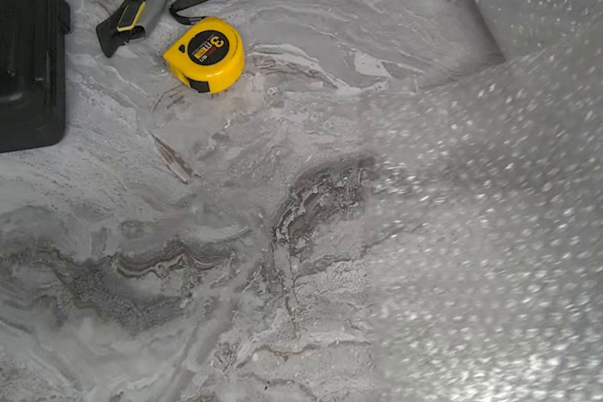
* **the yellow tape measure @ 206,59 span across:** 0.060 metres
